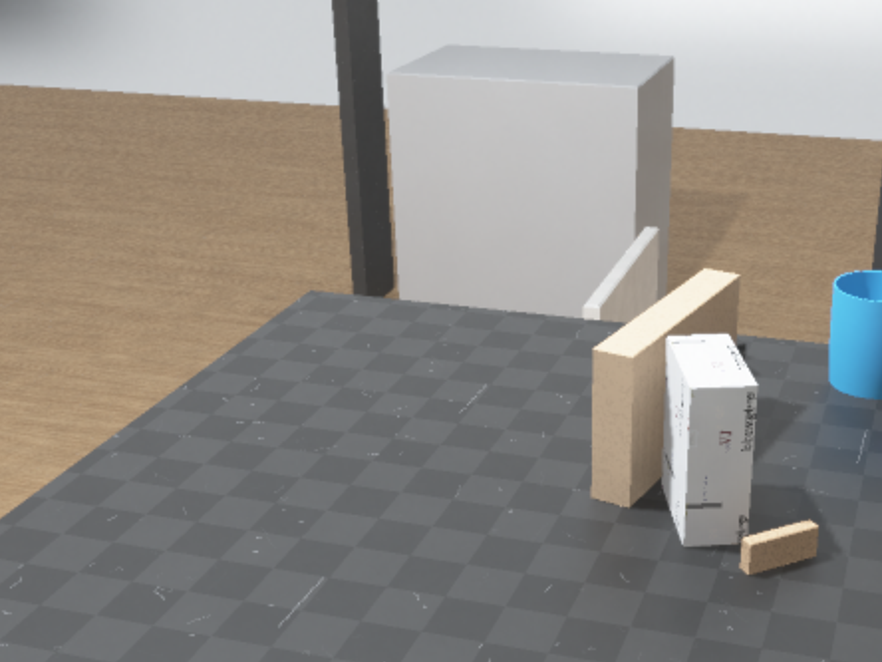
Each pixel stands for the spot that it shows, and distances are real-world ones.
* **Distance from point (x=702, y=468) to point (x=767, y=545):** 6.5 centimetres
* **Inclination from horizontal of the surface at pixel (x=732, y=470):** 90°
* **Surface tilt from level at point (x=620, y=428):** 90°
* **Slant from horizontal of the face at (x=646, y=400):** 90°
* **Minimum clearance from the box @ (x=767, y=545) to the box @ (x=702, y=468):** 2.4 centimetres
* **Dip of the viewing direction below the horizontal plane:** 21°
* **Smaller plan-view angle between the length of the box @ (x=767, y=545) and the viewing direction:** 69°
